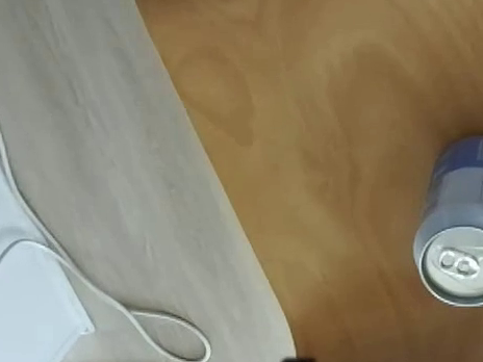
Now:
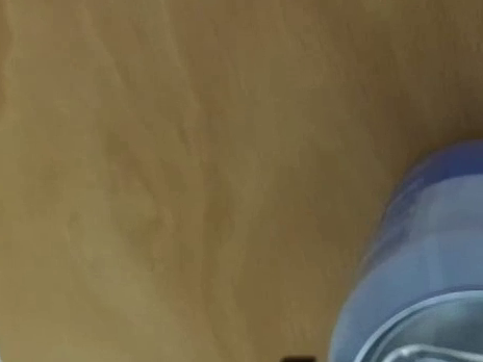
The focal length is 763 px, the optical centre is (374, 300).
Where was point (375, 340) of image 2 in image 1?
[427, 245]
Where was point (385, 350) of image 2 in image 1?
[432, 247]
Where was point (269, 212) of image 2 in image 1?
[376, 175]
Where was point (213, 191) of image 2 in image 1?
[350, 168]
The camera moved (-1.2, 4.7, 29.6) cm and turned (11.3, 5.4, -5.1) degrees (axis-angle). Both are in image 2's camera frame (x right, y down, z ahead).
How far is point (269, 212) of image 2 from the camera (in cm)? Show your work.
Same point in image 1: (376, 175)
Lens distortion: small
With the camera's turn undone = (376, 175) rotated by (-11.3, -5.4, 5.1) degrees = (309, 324)
Shift in y = 324 - 212 = 112 px
Pixels from centre = 324 - 300 = 24 px
Depth = (focal length * move down - pixels from centre * move ahead) / shift = (763 * 4.7 - 24 * 29.6) / 112 = (3586.1 - 710.4) / 112 = 2875.7 / 112 = 25.7 cm
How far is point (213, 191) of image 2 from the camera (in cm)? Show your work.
Same point in image 1: (350, 168)
Lens distortion: small
With the camera's turn undone = (350, 168) rotated by (-11.3, -5.4, 5.1) degrees = (283, 315)
Shift in y = 315 - 191 = 124 px
Pixels from centre = 315 - 300 = 15 px
Depth = (focal length * move down - pixels from centre * move ahead) / shift = (763 * 4.7 - 15 * 29.6) / 124 = (3586.1 - 444) / 124 = 3142.1 / 124 = 25.3 cm
